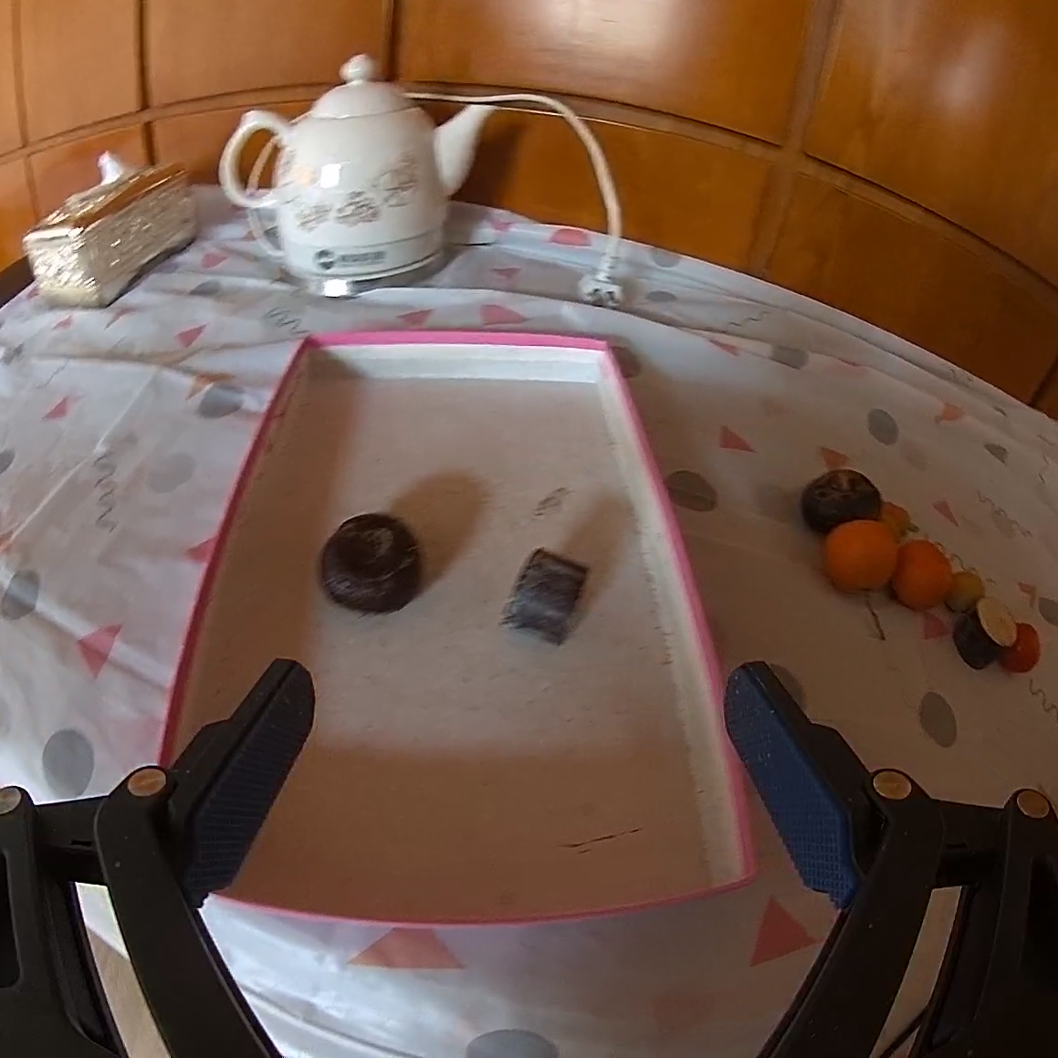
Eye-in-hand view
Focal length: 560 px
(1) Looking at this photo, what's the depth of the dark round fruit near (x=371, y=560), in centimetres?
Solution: 21.0 cm.
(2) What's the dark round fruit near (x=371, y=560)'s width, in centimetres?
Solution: 4.1 cm.
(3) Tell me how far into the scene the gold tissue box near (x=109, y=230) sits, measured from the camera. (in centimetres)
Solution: 37.7 cm.
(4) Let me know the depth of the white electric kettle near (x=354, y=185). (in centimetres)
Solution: 35.6 cm.
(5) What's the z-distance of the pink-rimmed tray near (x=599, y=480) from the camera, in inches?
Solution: 11.3 in.
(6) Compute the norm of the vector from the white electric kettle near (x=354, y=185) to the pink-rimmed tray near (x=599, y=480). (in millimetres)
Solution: 287 mm.
